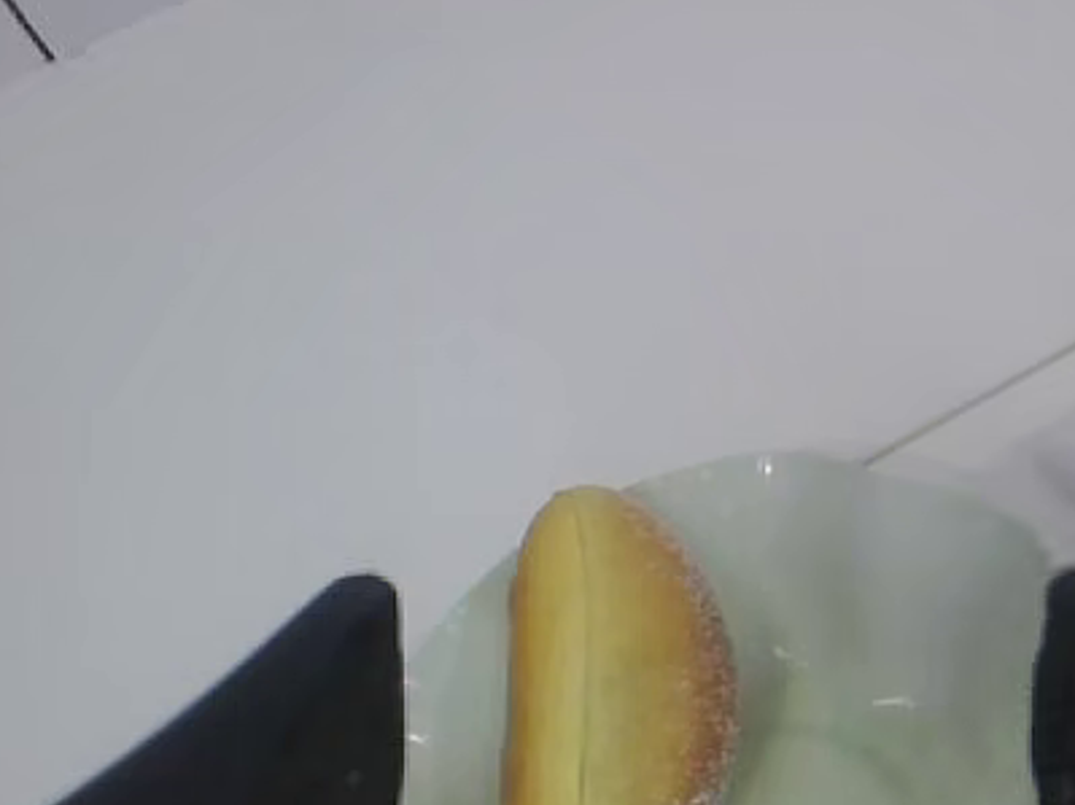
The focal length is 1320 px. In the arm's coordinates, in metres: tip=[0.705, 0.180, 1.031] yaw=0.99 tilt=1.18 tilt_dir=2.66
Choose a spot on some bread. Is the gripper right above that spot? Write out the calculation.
Bread: at (610, 706)
Where the gripper would land: below the image
Error right in the image ~ -0.073 m
Error up in the image ~ 0.113 m
Image right, in the arm's axes = (cos(yaw), sin(yaw)) = (cos(0.99), sin(0.99)) = (0.549, 0.836)
Image up, in the arm's axes = (-sin(yaw), cos(yaw)) = (-0.836, 0.549)
Move = error right * image right + error up * image up = -0.073 * (0.549, 0.836) + 0.113 * (-0.836, 0.549) = (-0.135, 0.001) m
Target = tip + move = (0.705, 0.180) + (-0.135, 0.001) = (0.570, 0.181) m
Distance to move = sqrt((-0.135)**2 + 0.001**2) = 0.135 m
Lined up (within 0.02 m)? 0.135 >= 0.02, so no
